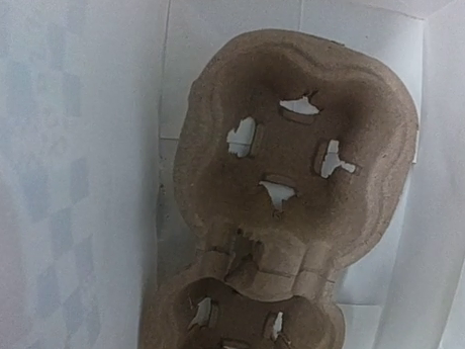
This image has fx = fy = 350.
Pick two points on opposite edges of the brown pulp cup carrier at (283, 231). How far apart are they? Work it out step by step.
Real size ≈ 9.0 cm
Edges: (180, 209), (367, 250)
Apparent size = √((367 - 180)² + (250 - 209)²) = 191 px
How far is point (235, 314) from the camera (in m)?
0.21
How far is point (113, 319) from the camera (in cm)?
13.0
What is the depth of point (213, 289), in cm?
20.2
